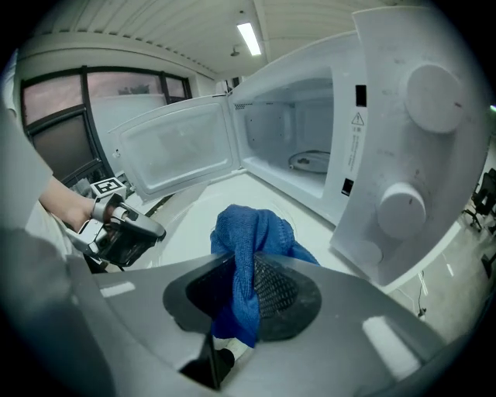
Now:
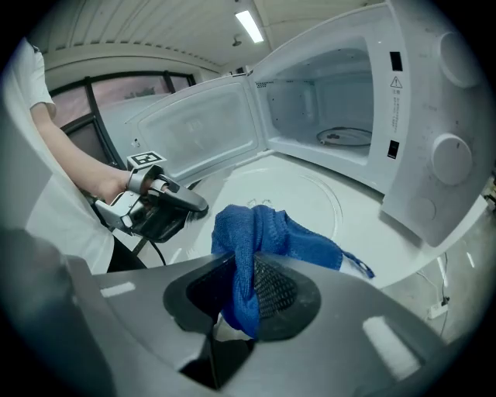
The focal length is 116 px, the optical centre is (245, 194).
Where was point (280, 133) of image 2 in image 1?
[254, 154]
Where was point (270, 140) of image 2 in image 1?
[244, 160]
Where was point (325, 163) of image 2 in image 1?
[287, 190]
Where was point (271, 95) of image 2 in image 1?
[249, 116]
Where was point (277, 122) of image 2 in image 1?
[254, 143]
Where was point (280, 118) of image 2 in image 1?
[257, 138]
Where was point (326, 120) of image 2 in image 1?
[303, 142]
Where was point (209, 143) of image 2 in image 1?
[186, 159]
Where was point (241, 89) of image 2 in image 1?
[219, 109]
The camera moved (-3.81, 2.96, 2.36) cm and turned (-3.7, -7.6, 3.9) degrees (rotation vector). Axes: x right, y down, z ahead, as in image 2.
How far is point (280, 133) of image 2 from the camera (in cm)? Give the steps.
Match in image 1: (254, 154)
Lens distortion: too large to triangulate
Depth ≈ 34.2 cm
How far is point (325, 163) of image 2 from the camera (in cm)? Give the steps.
Match in image 1: (287, 190)
Lens distortion: too large to triangulate
Depth ≈ 19.5 cm
